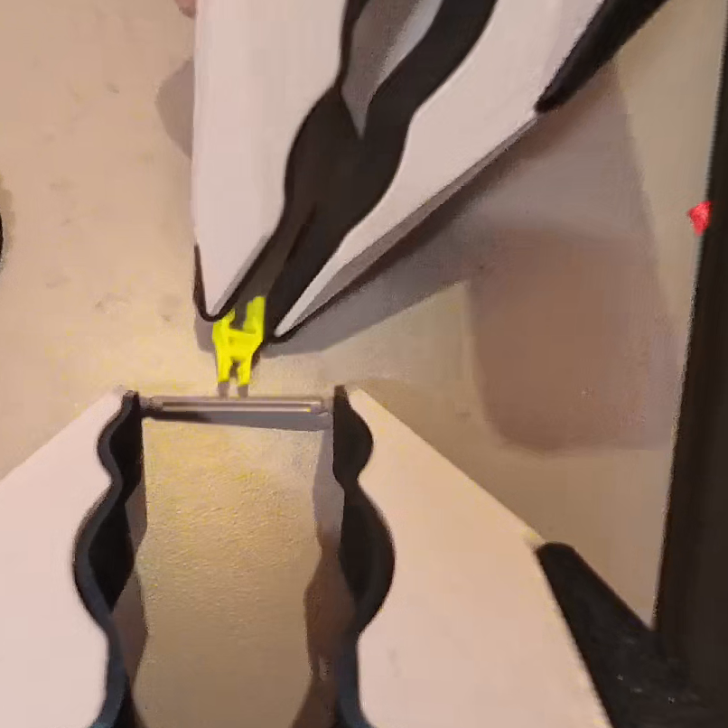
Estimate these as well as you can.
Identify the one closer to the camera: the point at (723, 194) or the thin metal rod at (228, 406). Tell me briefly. the thin metal rod at (228, 406)
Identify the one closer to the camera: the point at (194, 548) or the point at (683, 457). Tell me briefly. the point at (194, 548)
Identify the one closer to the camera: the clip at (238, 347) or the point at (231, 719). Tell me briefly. the point at (231, 719)
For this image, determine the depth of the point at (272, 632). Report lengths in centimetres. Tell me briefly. Roughly 14.0 centimeters from the viewpoint.
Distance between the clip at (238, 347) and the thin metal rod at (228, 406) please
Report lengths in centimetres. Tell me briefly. 1.3 centimeters
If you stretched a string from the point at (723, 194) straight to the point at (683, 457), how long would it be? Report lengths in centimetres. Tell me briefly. I get 6.6 centimeters.
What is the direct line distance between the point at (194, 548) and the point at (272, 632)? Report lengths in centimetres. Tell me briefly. I'd say 2.3 centimeters.
